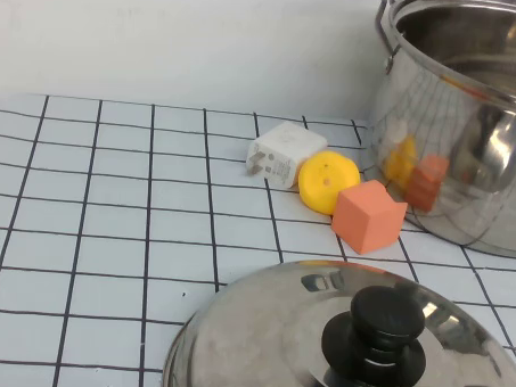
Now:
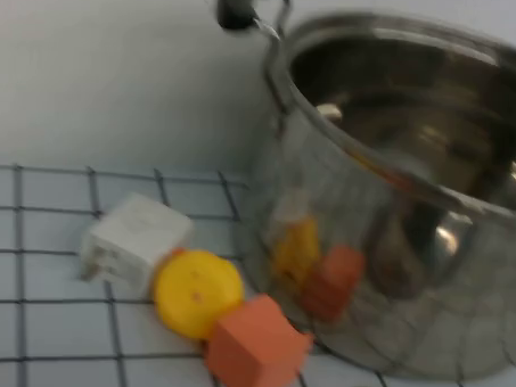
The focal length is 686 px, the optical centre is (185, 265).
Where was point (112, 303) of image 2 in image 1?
[269, 190]
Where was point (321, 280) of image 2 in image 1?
[420, 175]
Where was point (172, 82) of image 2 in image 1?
[320, 47]
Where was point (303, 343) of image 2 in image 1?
[400, 209]
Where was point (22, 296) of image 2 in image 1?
[209, 181]
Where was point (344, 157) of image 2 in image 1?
[438, 81]
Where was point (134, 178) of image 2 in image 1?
[288, 120]
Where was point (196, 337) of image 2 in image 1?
[326, 212]
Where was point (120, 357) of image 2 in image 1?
[273, 219]
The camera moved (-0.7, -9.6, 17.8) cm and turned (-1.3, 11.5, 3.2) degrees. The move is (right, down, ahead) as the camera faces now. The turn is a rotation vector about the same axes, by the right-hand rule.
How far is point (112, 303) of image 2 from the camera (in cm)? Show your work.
Match in image 1: (269, 190)
Lens distortion: small
With the camera's turn undone = (269, 190) rotated by (1.3, -11.5, -3.2) degrees = (126, 174)
Parallax in y = 174 − 303 = -129 px
Pixels from centre = 174 − 265 = -91 px
Depth = (focal length × move down − pixels from centre × move ahead) / parallax = (686 × (-9.6) − (-91) × 17.8) / (-129) = (-6585.6 − (-1619.8)) / (-129) = -4965.8 / (-129) = 38.5 cm
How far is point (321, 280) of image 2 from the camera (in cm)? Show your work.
Match in image 1: (420, 175)
Lens distortion: small
With the camera's turn undone = (420, 175) rotated by (1.3, -11.5, -3.2) degrees = (269, 155)
Parallax in y = 155 − 280 = -125 px
Pixels from centre = 155 − 265 = -110 px
Depth = (focal length × move down − pixels from centre × move ahead) / parallax = (686 × (-9.6) − (-110) × 17.8) / (-125) = (-6585.6 − (-1958)) / (-125) = -4627.6 / (-125) = 37.0 cm
